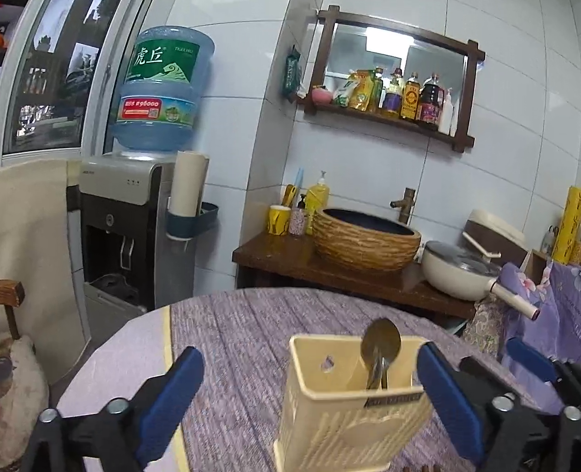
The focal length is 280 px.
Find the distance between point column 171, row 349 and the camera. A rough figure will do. 37 cm
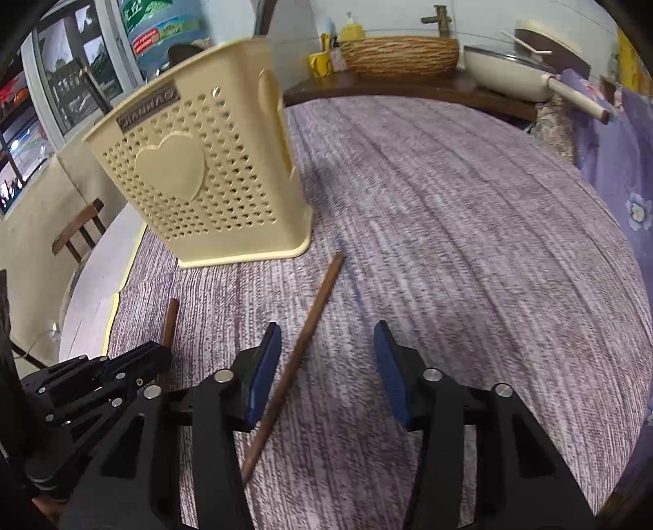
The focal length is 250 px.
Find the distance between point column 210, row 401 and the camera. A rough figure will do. 6 cm
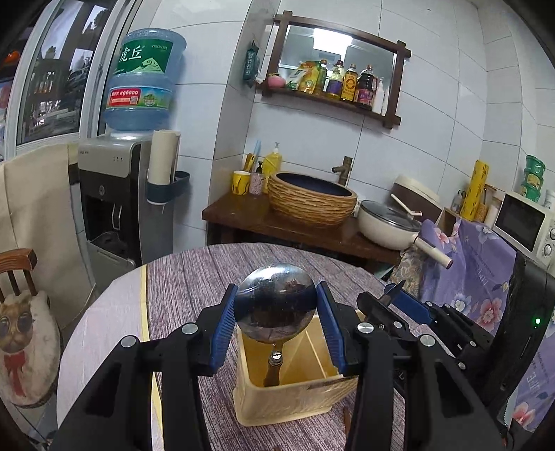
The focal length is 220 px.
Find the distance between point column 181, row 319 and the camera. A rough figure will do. 32 cm
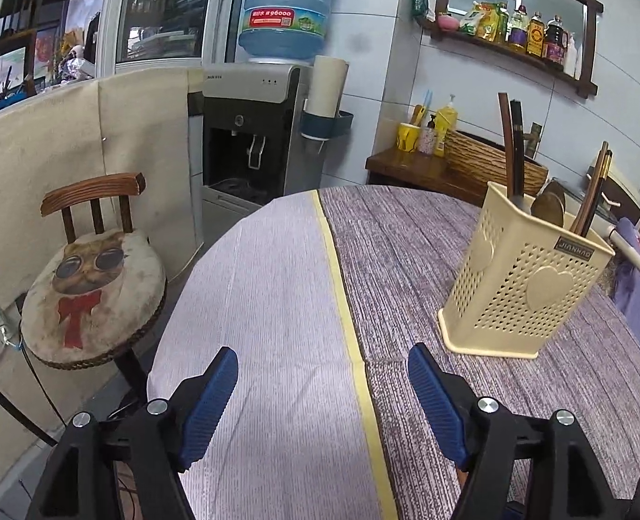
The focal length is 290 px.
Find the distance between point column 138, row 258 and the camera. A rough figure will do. 47 cm
